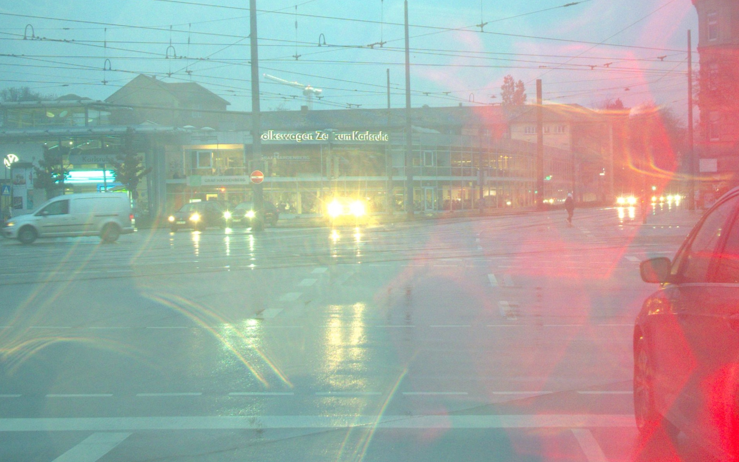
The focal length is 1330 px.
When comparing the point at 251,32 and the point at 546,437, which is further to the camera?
the point at 251,32

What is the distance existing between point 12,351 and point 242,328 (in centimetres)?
4687

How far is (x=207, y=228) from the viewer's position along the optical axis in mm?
60345

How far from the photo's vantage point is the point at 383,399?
10.5 m

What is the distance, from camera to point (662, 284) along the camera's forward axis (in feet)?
26.0

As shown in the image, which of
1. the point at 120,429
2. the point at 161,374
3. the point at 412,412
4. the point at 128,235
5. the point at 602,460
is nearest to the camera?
the point at 602,460

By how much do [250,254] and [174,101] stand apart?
764cm

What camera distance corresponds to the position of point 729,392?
5.09 meters

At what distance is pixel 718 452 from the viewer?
508cm

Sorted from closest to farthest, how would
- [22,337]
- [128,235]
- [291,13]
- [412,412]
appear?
[412,412] → [22,337] → [128,235] → [291,13]

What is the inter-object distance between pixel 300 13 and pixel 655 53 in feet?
155

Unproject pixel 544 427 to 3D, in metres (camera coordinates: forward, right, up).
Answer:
(9.16, 1.20, -1.34)

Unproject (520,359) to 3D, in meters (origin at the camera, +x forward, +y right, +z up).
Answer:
(13.22, 1.50, -1.26)

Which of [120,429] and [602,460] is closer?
[602,460]

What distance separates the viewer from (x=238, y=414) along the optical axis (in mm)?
9713

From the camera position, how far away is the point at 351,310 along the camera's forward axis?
60710 millimetres

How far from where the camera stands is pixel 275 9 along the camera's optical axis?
60.0 metres

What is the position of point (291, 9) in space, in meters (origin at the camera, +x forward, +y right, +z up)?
(59.97, -3.50, 9.90)

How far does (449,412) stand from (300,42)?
51369 millimetres

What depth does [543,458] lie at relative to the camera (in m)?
8.15

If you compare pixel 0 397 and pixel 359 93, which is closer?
pixel 0 397

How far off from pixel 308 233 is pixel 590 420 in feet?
168

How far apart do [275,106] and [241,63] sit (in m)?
2.41
